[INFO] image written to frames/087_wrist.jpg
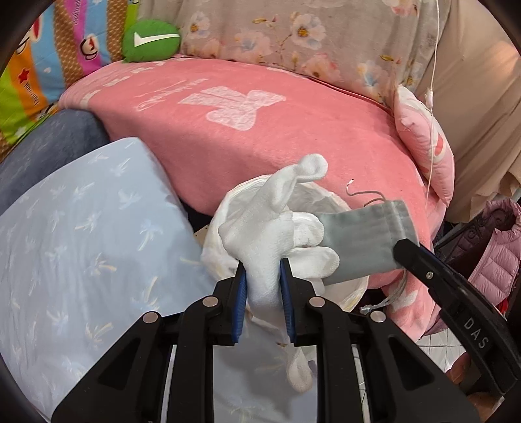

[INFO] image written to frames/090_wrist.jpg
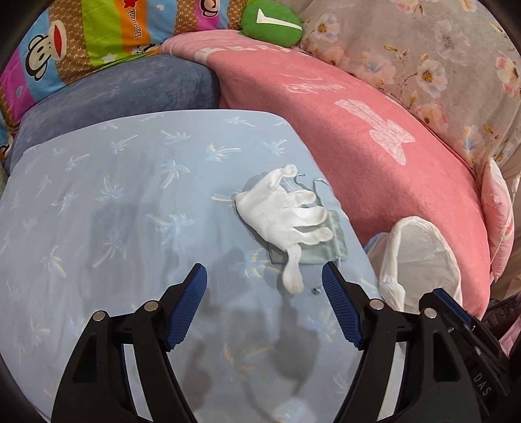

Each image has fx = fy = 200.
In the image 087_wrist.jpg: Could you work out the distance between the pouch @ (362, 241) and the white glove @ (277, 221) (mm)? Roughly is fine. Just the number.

78

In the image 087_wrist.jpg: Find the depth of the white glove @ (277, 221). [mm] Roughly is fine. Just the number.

123

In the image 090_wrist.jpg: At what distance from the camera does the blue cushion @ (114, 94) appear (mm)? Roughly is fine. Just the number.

349

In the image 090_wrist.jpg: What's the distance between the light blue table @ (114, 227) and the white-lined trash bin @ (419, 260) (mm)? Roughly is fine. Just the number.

535

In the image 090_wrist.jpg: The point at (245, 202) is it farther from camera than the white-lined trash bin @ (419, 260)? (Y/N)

N

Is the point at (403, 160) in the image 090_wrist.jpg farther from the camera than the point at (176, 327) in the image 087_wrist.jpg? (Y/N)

Y

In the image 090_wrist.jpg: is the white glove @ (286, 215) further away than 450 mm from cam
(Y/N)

N

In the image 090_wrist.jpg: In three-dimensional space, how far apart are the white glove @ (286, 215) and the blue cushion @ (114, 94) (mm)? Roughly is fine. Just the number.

546

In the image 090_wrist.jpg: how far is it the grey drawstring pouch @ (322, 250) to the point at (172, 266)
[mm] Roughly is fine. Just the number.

162

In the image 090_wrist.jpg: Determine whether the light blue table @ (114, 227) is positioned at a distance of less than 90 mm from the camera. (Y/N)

N

